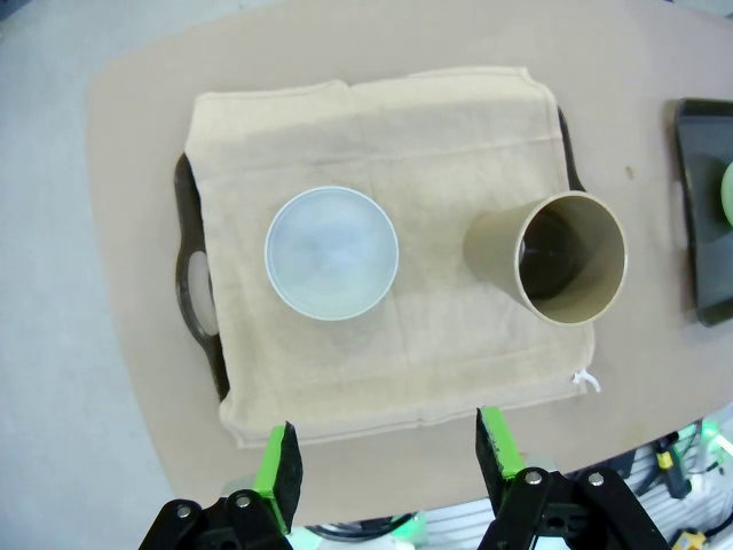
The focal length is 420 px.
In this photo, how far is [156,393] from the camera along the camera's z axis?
0.403 m

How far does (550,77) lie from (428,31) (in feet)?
0.496

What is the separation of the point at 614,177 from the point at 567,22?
0.202m

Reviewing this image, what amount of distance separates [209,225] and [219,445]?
0.795 ft

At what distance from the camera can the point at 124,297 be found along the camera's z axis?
38.4 cm

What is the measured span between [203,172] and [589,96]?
17.46 inches

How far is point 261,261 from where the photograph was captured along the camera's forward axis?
0.385m

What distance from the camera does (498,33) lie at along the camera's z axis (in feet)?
1.278

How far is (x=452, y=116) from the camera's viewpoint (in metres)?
0.380

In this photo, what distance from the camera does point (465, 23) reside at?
15.10 inches

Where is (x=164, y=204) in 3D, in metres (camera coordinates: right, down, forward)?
(-0.195, -0.078, 0.376)

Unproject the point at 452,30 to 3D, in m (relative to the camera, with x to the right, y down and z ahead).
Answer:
(0.099, -0.273, 0.383)

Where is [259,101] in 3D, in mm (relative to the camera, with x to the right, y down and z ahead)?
(-97, -173, 362)

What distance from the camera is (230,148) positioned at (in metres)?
0.357

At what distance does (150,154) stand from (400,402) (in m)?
0.365

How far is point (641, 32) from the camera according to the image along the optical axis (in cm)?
40.8

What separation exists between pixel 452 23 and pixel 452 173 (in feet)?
0.571

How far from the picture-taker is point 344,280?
390 mm
